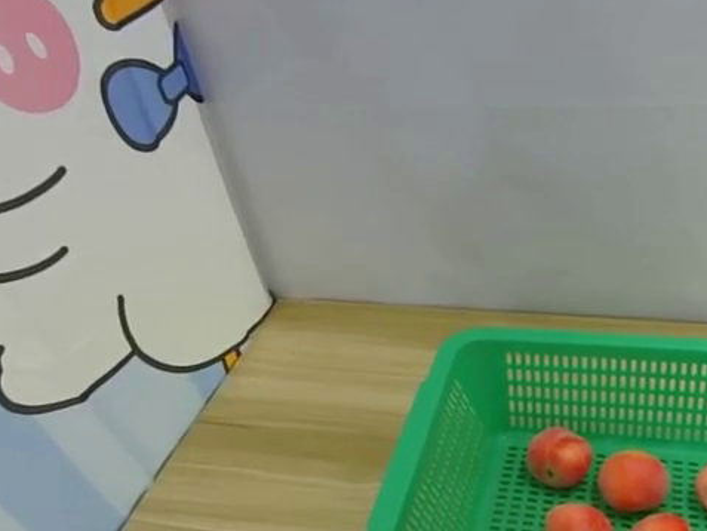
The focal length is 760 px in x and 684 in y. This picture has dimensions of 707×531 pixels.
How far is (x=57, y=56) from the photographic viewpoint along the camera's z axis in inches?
22.14

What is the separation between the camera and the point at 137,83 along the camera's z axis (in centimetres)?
63.1

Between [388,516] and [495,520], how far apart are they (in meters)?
0.13

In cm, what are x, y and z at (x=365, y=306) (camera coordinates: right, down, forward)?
(1.5, 5.0, 81.6)

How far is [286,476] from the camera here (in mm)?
642

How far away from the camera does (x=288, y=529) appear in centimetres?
58.9

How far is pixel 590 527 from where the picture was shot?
18.63 inches

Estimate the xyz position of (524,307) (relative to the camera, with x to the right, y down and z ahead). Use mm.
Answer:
(172, 47, 742)

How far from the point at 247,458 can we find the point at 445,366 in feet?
0.72

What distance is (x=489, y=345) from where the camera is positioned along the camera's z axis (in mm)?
570

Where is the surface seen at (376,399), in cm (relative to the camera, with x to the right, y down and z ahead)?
(2.3, 13.8, 70.2)

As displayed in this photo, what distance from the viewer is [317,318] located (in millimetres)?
815

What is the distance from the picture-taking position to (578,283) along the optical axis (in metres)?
0.71

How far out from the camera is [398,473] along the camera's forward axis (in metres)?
0.48
